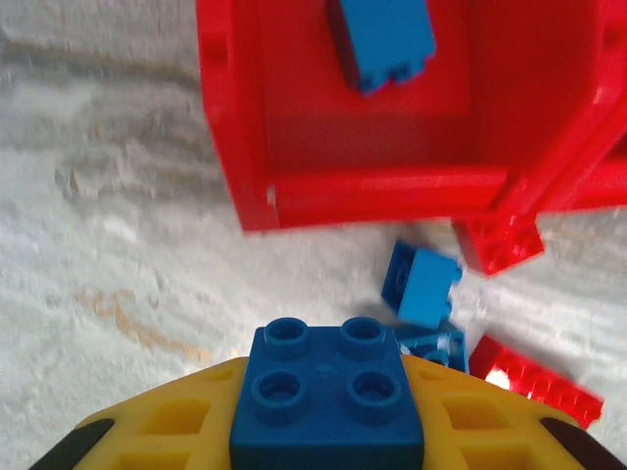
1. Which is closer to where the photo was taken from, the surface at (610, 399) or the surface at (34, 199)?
The surface at (34, 199)
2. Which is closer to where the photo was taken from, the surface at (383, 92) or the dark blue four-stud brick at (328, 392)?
The dark blue four-stud brick at (328, 392)
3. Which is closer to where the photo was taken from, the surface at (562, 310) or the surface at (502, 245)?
The surface at (502, 245)
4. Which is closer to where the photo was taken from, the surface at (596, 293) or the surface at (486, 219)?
The surface at (486, 219)
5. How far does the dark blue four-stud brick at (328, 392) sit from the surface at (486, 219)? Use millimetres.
132 mm
